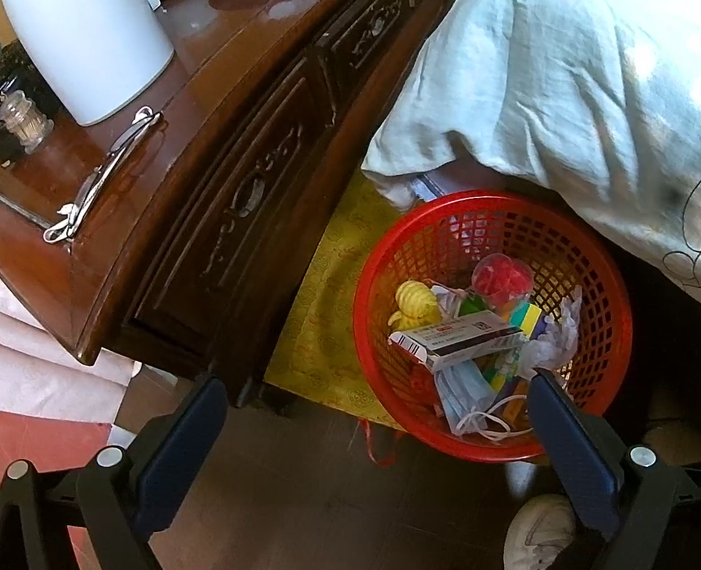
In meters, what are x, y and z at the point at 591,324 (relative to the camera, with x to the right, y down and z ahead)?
(0.201, 0.035, 0.270)

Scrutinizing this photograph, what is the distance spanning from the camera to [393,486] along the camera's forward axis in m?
0.556

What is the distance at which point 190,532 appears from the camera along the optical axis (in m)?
0.579

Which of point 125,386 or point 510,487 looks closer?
point 510,487

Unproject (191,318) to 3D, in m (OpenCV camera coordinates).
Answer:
(-0.149, 0.032, 0.332)

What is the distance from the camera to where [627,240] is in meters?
0.187

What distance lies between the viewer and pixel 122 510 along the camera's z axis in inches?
2.02

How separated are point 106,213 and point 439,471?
1.887ft

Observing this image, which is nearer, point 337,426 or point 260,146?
point 260,146

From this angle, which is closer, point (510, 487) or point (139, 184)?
point (139, 184)

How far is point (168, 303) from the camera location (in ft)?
0.974

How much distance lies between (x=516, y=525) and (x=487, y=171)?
47.4cm

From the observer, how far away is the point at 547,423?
92 mm

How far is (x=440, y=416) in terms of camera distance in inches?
11.52

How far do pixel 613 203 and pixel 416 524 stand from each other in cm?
55.8

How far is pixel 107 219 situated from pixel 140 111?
106 mm

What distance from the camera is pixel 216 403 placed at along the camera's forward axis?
103 millimetres

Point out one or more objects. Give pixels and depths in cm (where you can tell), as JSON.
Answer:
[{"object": "blue face mask", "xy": [462, 395], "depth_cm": 27.5}, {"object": "white thermos jug", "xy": [75, 7]}, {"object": "light blue quilt", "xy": [622, 87], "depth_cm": 13.5}, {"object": "white medicine box", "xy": [462, 338], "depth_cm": 27.8}, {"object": "yellow knit ball", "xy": [415, 300], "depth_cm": 30.4}, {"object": "red mesh basket", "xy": [610, 283]}]
